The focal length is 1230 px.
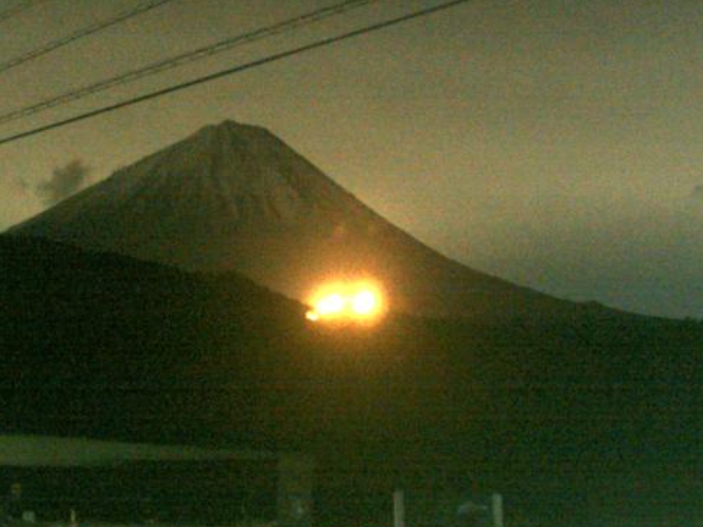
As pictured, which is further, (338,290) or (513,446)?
(513,446)

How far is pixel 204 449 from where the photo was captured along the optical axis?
1483 inches

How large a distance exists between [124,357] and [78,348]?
216cm

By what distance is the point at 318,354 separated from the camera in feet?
157

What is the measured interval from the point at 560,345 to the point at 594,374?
2.31 metres

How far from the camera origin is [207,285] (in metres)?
59.4

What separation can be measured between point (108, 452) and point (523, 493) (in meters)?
12.8

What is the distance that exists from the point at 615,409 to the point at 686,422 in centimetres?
255

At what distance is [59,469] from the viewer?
36.7 meters

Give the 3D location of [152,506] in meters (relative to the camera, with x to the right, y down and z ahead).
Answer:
(-5.49, 6.68, 33.82)

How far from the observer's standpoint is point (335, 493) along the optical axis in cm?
3516

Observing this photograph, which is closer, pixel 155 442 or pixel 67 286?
pixel 155 442

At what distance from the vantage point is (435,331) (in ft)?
158

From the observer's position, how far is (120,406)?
4372cm

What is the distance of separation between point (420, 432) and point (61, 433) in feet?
39.3

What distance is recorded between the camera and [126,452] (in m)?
38.2

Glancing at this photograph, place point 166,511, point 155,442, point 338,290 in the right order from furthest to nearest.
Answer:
point 155,442, point 166,511, point 338,290

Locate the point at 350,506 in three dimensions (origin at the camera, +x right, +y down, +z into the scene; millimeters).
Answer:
(-41, 6846, 34691)

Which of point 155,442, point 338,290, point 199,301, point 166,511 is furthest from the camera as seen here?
point 199,301

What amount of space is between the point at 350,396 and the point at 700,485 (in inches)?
558

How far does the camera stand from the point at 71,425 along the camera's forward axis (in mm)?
42240

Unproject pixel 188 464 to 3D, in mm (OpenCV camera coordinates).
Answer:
(-4729, 5817, 35608)

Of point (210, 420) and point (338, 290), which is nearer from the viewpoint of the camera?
point (338, 290)
